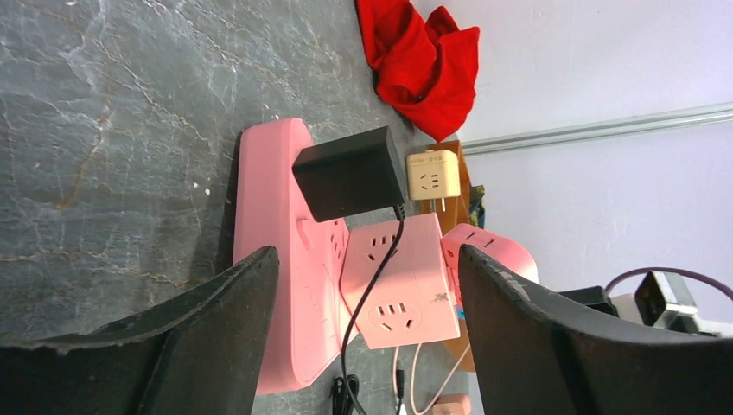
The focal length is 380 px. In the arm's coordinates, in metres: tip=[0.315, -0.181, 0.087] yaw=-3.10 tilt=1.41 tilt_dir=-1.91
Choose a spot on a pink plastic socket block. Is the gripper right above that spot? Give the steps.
Pink plastic socket block: at (276, 222)
Spot straight below the gripper: (290, 261)
Error right in the image ≈ 0.001 m
Error up in the image ≈ 0.018 m
Image right, in the arm's axes = (cos(yaw), sin(yaw)) = (cos(-3.10), sin(-3.10)) = (-0.999, -0.042)
Image up, in the arm's axes = (-sin(yaw), cos(yaw)) = (0.042, -0.999)
Move = error right · image right + error up · image up = 0.001 · (-0.999, -0.042) + 0.018 · (0.042, -0.999) = (0.000, -0.018) m
Target = tip + move = (0.315, -0.181) + (0.000, -0.018) = (0.315, -0.199) m
Length of the move = √(0.000² + (-0.018)²) = 0.018 m
Lined up (within 0.02 m)? 0.018 < 0.02, so yes
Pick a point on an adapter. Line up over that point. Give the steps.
Adapter: at (434, 179)
Spot straight below the gripper: (290, 261)
Error right in the image ≈ 0.287 m
Error up in the image ≈ 0.136 m
Image right, in the arm's axes = (cos(yaw), sin(yaw)) = (cos(-3.10), sin(-3.10)) = (-0.999, -0.042)
Image up, in the arm's axes = (-sin(yaw), cos(yaw)) = (0.042, -0.999)
Move = error right · image right + error up · image up = 0.287 · (-0.999, -0.042) + 0.136 · (0.042, -0.999) = (-0.281, -0.148) m
Target = tip + move = (0.315, -0.181) + (-0.281, -0.148) = (0.034, -0.329) m
Length of the move = √((-0.281)² + (-0.148)²) = 0.318 m
Already lined up (within 0.02 m)? 0.318 ≥ 0.02, so no
